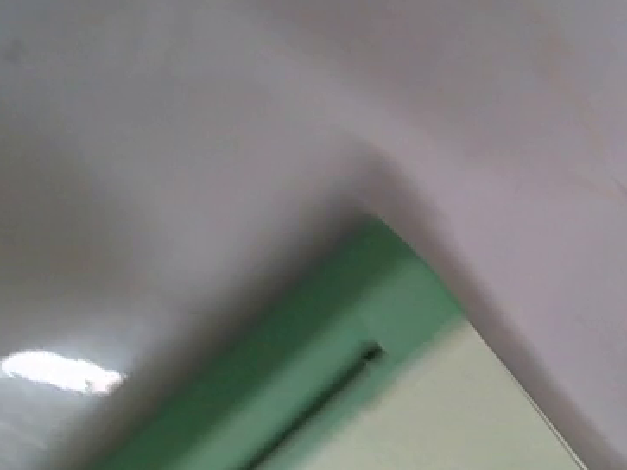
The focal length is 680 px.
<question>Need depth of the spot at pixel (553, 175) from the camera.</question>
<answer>around 14 centimetres</answer>
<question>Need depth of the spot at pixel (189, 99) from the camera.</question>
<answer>around 11 centimetres</answer>
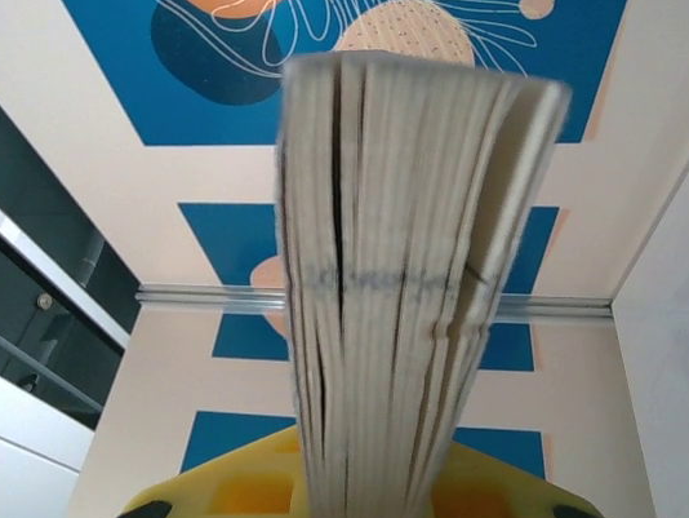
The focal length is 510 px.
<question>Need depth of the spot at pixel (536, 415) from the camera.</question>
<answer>around 85 centimetres</answer>
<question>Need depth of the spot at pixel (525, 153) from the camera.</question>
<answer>around 5 centimetres</answer>
